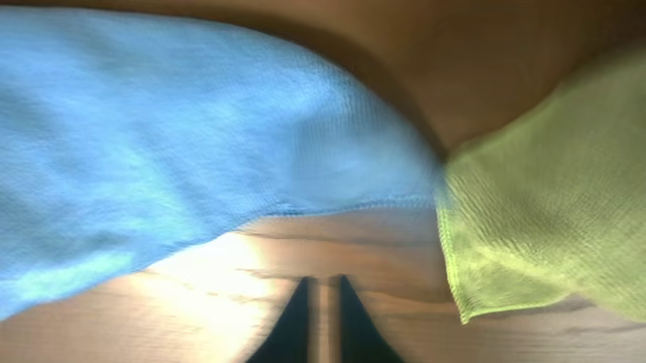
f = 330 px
does the gripper need to shift left to line up with the cloth near 187,129
Answer in JSON.
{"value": true}
Camera-to-cloth near 187,129 range, in centimetres? Roughly is fine. Answer in JSON.
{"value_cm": 15}
How far above or below the gripper's pointing line is the cloth near 187,129 in the wrist camera image, in centimetres? Roughly is fine. Answer in JSON. Positive means down.
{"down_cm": -3}
